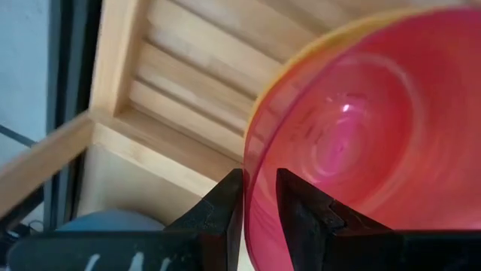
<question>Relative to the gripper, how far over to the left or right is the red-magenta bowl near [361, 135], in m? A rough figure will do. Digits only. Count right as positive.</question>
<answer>0.06</answer>
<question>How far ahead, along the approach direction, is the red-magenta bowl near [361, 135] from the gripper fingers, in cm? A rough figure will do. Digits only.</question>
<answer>3</answer>
